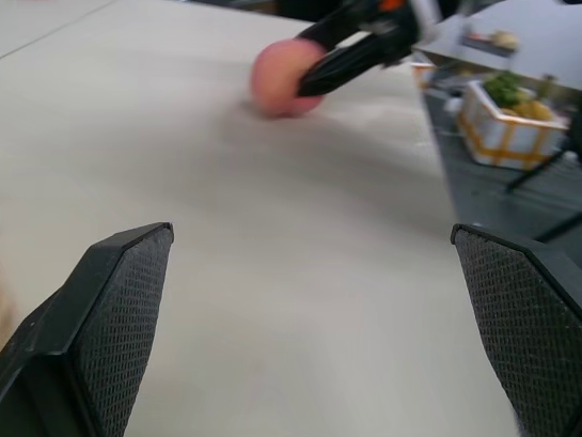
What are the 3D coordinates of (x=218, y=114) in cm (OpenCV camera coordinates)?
(-5.7, -8.1, 32.7)

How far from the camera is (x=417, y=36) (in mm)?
288

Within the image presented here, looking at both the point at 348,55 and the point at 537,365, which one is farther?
the point at 348,55

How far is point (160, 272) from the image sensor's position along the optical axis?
95mm

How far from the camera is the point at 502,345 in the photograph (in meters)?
0.083

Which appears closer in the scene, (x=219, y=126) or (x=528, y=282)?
(x=528, y=282)

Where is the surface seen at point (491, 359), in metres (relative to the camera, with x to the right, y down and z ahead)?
(0.041, 0.029, 0.088)

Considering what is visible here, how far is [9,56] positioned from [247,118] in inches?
8.91

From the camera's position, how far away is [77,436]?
0.062m

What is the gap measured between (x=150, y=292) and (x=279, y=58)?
0.268 m

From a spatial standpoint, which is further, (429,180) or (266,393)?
(429,180)

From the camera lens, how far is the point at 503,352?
0.083m

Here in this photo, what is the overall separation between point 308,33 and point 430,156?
0.142m

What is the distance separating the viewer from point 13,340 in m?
0.060

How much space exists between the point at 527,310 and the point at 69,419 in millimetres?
76

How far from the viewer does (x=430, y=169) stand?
0.315 meters

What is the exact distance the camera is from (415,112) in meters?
0.394

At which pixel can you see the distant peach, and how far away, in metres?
[283,77], 0.317 metres
